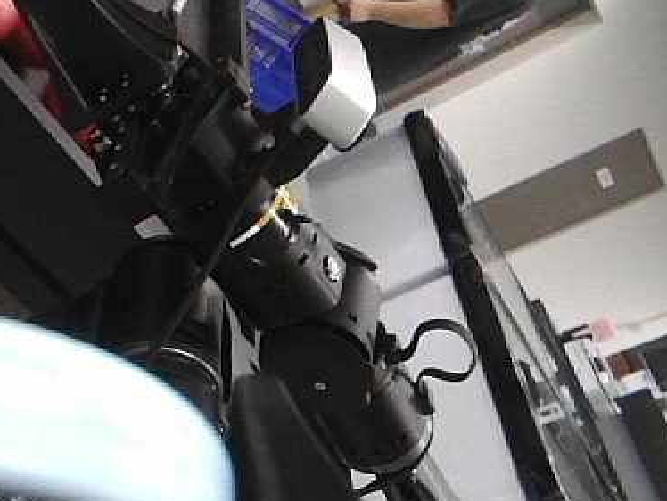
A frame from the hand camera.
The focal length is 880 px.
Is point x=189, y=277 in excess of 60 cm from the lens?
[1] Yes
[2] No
2
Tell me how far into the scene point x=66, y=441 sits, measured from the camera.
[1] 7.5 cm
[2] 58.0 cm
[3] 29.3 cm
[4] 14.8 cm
1
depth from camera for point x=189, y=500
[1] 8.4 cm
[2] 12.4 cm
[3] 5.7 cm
1
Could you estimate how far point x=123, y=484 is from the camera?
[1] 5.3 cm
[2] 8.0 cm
2
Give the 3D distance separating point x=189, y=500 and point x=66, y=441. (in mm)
15 mm
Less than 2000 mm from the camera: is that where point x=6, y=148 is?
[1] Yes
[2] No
1
